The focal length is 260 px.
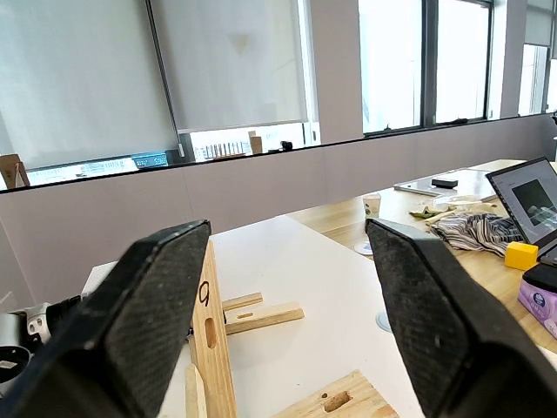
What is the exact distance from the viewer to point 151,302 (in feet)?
0.216

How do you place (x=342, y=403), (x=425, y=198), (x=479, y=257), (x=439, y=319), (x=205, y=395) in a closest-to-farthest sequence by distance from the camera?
1. (x=439, y=319)
2. (x=205, y=395)
3. (x=342, y=403)
4. (x=479, y=257)
5. (x=425, y=198)

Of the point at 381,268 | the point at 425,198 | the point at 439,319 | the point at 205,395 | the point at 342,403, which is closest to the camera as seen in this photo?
the point at 439,319

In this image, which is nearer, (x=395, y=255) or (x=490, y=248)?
(x=395, y=255)

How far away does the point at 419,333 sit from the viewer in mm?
67

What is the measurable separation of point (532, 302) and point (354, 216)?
2.160 feet

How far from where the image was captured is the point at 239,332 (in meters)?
0.514

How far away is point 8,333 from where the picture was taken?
310 mm

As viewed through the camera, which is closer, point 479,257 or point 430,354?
point 430,354

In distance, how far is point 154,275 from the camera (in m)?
0.067

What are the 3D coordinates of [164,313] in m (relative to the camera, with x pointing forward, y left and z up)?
(0.071, 0.032, -0.026)

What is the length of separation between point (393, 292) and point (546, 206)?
37.15 inches

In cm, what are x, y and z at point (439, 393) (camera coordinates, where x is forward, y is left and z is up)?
(6.1, -3.6, -4.1)

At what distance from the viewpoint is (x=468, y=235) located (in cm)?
74.6

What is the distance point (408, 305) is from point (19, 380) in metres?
0.083

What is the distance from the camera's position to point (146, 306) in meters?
0.064

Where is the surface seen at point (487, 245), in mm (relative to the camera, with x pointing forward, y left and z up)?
(702, -541, -74)

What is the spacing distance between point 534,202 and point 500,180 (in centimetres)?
12.1

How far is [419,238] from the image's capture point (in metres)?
0.073

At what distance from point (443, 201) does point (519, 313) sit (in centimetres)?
63.9

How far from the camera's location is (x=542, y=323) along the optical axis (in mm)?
450

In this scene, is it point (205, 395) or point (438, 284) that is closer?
point (438, 284)
